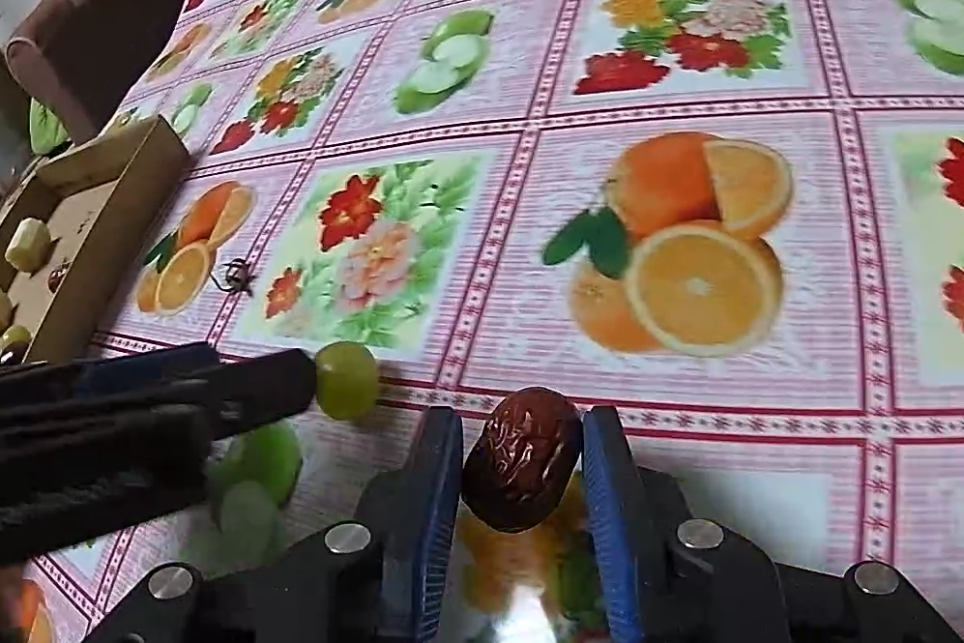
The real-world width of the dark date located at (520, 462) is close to 2.0 centimetres.
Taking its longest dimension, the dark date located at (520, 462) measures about 3.1 centimetres.
